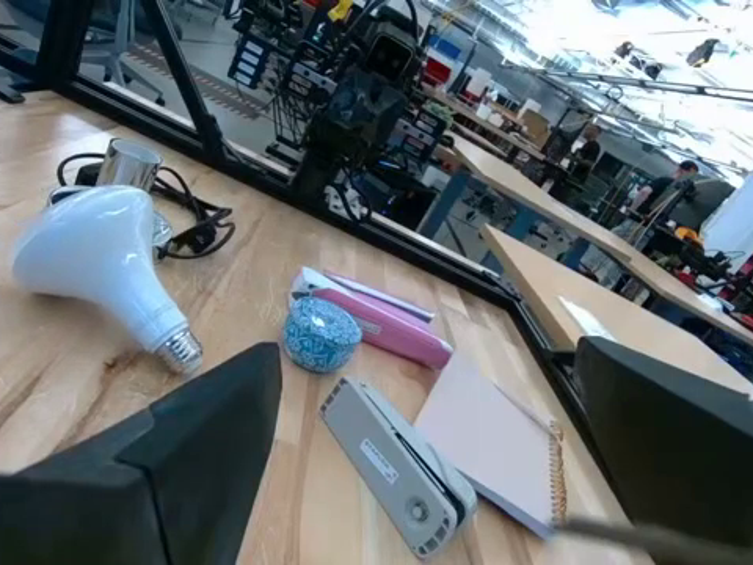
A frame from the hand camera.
> The lightbulb located at 83,248: nearer than 6 inches to the end effector's fingertips?
no
